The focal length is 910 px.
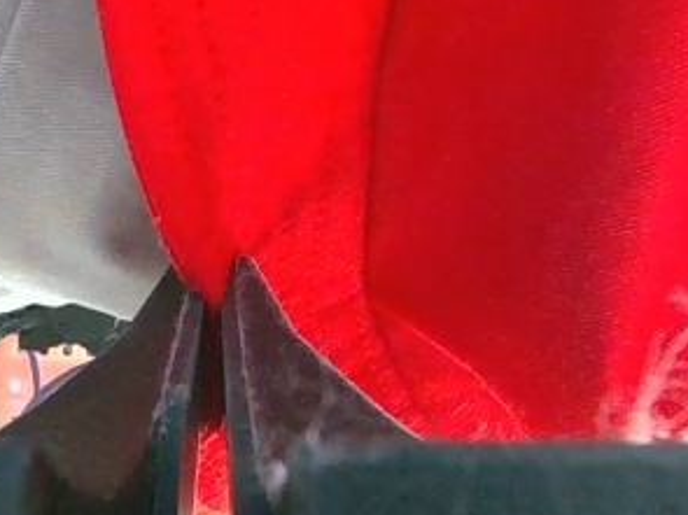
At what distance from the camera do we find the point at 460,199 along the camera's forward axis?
16.0 centimetres

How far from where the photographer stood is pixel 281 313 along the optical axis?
116 millimetres

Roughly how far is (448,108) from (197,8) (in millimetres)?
49

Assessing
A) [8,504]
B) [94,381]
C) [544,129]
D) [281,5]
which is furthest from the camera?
[544,129]

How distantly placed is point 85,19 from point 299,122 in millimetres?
37

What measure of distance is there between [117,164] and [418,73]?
0.171 feet

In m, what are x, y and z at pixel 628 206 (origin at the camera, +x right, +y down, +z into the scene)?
(0.048, -0.009, 0.161)

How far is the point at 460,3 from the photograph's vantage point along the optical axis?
0.149 metres

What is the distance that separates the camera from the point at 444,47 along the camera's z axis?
151 mm

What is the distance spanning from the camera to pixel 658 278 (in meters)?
0.168

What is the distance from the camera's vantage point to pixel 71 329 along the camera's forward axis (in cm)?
51.5

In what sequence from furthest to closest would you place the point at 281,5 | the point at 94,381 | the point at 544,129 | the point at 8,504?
the point at 544,129 → the point at 281,5 → the point at 94,381 → the point at 8,504

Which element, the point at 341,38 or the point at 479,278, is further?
the point at 479,278

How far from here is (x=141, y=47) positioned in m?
0.122

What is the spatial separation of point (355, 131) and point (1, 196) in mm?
61

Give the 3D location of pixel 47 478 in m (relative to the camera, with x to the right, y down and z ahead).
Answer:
(-0.013, 0.009, 0.038)

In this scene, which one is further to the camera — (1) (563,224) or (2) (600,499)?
(1) (563,224)

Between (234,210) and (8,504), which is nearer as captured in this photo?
(8,504)

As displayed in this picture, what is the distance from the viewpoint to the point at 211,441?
127mm

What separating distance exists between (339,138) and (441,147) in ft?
0.063

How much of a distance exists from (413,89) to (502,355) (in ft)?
0.171

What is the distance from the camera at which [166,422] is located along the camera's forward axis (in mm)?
82

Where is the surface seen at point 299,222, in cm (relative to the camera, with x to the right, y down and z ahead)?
(-0.7, -0.6, 14.6)
